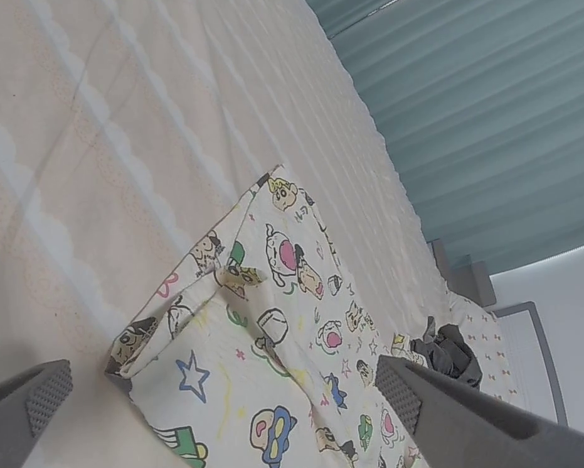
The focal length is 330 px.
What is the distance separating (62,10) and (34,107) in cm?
9.8

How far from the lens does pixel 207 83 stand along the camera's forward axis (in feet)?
1.00

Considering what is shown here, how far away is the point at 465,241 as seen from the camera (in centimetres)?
188.4

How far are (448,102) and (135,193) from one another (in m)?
1.58

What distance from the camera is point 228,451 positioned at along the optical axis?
171mm

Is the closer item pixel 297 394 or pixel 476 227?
pixel 297 394

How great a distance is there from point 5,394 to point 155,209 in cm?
16.2

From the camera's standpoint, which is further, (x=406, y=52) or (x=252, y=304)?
(x=406, y=52)

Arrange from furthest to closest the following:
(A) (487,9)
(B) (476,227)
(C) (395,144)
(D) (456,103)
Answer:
(B) (476,227)
(C) (395,144)
(D) (456,103)
(A) (487,9)

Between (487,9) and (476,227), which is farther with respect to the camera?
(476,227)

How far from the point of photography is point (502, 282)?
1.89m

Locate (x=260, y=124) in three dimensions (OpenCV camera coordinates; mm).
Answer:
(-36, -133, 383)

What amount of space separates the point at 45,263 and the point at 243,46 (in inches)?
16.50

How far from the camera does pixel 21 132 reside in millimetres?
127

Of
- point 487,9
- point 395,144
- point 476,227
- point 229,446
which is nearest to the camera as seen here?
point 229,446

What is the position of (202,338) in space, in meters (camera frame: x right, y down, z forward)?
(-0.050, 0.061, 0.179)

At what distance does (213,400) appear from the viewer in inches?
6.51

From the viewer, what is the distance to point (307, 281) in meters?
0.35

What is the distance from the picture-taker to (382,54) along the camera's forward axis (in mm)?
1330

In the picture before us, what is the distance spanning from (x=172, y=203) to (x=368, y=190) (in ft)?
2.02

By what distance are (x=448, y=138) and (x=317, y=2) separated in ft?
2.88

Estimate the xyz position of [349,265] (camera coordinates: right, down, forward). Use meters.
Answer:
(0.088, 0.048, 0.501)

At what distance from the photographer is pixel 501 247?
6.100 feet
